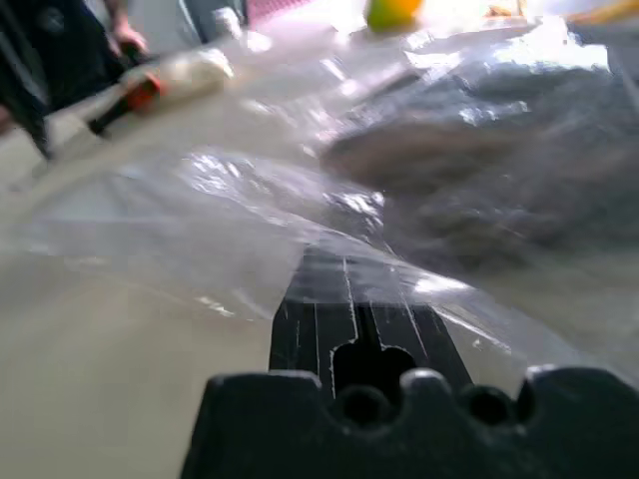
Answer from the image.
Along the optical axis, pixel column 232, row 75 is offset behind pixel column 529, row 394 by 41.5 cm.
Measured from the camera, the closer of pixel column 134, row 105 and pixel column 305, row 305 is pixel column 305, row 305.
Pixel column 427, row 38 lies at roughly 37.5 cm from the camera.
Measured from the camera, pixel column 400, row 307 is 7.1 cm away.
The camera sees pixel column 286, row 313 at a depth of 7.1 cm.
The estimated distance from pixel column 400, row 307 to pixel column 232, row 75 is 46.3 cm.
